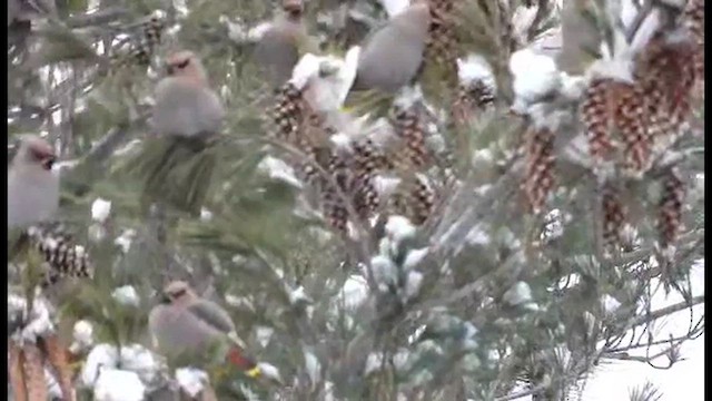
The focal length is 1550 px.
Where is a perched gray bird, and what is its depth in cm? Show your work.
Location: (196, 328)
Endpoints: (157, 305), (260, 371)
Apparent size = √((260 - 157)² + (371 - 305)²) = 122 px
Physical size ≈ 15.5 cm
Depth = focal length · physical size / apparent size = 1550 · 15.5 / 122 = 196.9 cm
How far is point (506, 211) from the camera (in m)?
1.977
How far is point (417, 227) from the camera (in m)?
2.049
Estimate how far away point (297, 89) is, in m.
1.861
